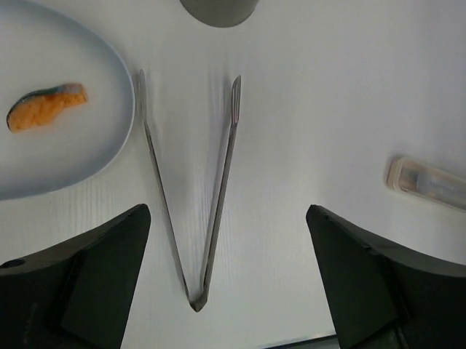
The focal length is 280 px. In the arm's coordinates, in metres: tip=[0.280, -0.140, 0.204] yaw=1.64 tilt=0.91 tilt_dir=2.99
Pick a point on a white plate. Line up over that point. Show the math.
White plate: pixel (95, 167)
Where the gripper would land: (186, 194)
Offset right in the image ≈ -0.093 m
Offset up in the image ≈ 0.029 m
Image right, in the arm's axes = (cos(yaw), sin(yaw)) = (cos(1.64), sin(1.64)) = (-0.069, 0.998)
Image up, in the arm's axes = (-sin(yaw), cos(yaw)) = (-0.998, -0.069)
Move = offset right * image right + offset up * image up = -0.093 * (-0.069, 0.998) + 0.029 * (-0.998, -0.069) = (-0.023, -0.095) m
New position = tip + move = (0.280, -0.140) + (-0.023, -0.095) = (0.257, -0.235) m
Length of the move = sqrt((-0.023)^2 + (-0.095)^2) = 0.098 m
Lined up before moving (within 0.02 m)? 0.098 >= 0.02, so no
